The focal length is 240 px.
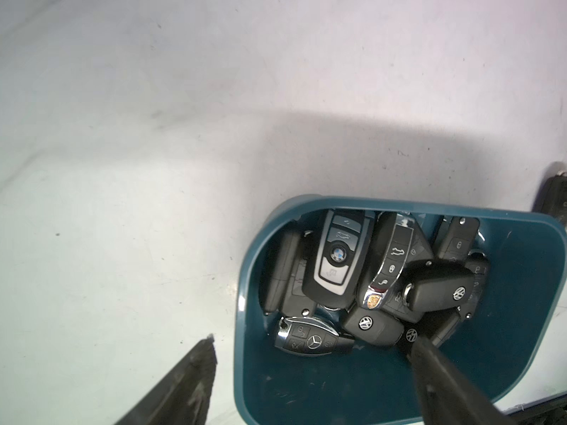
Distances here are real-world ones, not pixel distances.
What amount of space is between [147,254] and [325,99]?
16.6cm

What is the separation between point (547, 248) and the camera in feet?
0.543

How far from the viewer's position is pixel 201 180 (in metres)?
0.174

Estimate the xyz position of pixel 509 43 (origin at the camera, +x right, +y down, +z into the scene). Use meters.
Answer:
(0.180, -0.127, 0.173)

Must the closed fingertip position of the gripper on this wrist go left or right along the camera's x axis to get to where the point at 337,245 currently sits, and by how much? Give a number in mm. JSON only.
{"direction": "right", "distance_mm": 29}

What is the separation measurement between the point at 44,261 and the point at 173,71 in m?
0.147

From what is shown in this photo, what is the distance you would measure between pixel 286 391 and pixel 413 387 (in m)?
0.110

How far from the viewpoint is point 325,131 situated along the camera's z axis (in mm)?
175

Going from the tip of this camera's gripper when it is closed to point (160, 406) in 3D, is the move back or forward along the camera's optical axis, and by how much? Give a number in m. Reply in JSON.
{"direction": "back", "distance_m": 0.028}

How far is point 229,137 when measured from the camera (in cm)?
16.9

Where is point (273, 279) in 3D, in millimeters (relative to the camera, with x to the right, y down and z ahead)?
(-6, 43, 164)

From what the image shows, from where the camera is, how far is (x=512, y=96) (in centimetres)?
18.5

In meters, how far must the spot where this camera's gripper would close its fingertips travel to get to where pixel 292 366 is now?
0.130

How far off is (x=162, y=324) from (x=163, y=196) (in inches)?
3.89

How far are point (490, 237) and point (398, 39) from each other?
0.184 metres

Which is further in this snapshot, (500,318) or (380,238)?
(500,318)

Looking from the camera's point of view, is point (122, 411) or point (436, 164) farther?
point (122, 411)

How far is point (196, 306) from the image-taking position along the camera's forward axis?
0.200m

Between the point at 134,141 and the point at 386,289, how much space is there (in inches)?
7.99

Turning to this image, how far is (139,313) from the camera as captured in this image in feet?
0.639

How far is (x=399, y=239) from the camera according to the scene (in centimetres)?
16.8

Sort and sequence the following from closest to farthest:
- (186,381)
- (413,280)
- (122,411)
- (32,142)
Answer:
(186,381) → (32,142) → (413,280) → (122,411)

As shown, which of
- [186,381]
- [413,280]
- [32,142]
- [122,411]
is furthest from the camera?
[122,411]

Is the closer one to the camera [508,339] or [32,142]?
[32,142]

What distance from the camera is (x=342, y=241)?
16.3cm

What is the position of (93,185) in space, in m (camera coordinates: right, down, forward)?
(-0.122, -0.016, 0.167)

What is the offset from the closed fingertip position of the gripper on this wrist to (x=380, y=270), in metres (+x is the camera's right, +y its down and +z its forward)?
(0.063, -0.010, 0.076)
